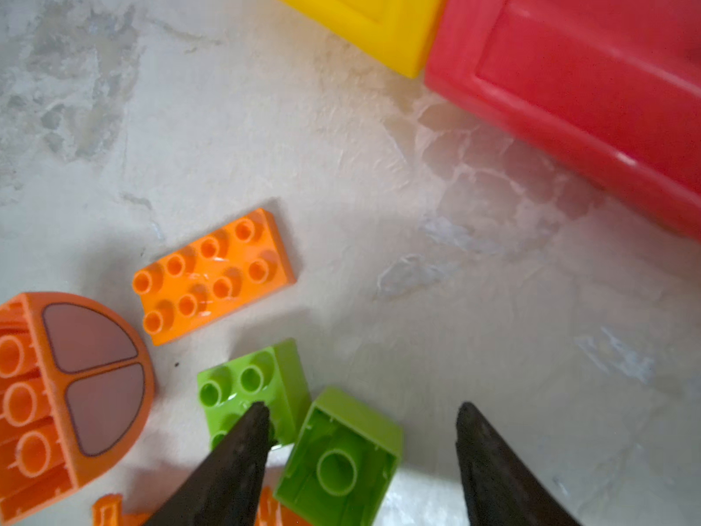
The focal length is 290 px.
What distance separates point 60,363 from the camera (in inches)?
4.17

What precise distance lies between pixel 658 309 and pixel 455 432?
82 millimetres

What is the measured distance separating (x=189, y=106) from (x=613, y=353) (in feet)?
0.66

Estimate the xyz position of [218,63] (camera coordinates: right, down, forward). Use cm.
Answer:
(-6.2, -8.9, 14.3)

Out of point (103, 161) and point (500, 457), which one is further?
point (103, 161)

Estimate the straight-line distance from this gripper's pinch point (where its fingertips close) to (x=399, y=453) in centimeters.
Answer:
1.4

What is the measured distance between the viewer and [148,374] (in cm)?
13.3

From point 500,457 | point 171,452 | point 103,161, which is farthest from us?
point 103,161

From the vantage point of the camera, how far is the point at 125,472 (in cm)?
13.6

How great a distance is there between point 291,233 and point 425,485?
10.5 cm

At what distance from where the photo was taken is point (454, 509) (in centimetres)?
10.7

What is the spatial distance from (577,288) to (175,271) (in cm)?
15.6

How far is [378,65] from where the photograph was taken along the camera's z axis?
12.6cm

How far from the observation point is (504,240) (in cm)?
11.0

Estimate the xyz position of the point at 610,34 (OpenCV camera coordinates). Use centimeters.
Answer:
(6.2, -5.1, 6.7)

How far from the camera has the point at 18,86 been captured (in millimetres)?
168

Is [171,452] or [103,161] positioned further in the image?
[103,161]

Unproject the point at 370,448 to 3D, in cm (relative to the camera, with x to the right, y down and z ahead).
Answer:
(0.7, 5.8, 10.0)

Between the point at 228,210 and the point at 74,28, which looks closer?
the point at 228,210

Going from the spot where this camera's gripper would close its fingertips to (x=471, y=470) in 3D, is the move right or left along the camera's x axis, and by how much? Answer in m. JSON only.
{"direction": "right", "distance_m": 0.031}

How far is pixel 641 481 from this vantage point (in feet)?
0.31

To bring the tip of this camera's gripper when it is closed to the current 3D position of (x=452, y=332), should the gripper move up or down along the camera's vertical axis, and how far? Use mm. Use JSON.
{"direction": "up", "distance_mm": 25}

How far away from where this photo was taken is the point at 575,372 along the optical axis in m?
0.10

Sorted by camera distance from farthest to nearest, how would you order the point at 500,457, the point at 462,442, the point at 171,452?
the point at 171,452
the point at 462,442
the point at 500,457

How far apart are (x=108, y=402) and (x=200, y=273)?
5.3cm

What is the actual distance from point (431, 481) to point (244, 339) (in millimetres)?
90

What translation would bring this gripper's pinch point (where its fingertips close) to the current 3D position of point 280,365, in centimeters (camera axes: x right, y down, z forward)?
(-2.8, -1.5, 1.3)
